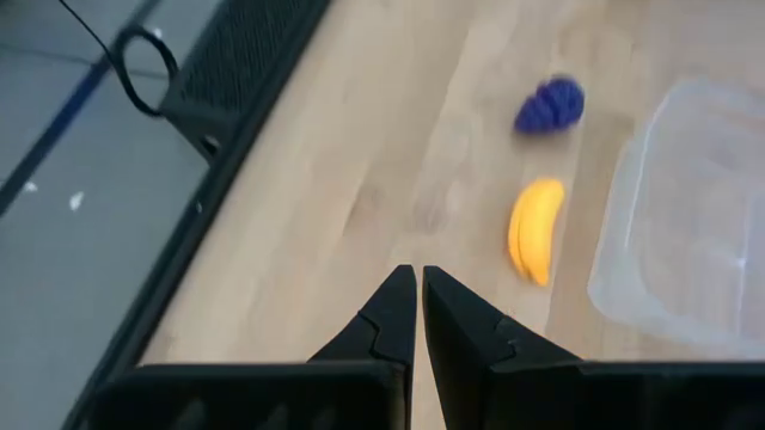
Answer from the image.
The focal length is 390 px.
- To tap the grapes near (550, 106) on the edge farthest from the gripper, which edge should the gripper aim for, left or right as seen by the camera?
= right
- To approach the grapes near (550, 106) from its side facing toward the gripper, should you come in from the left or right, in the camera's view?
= left
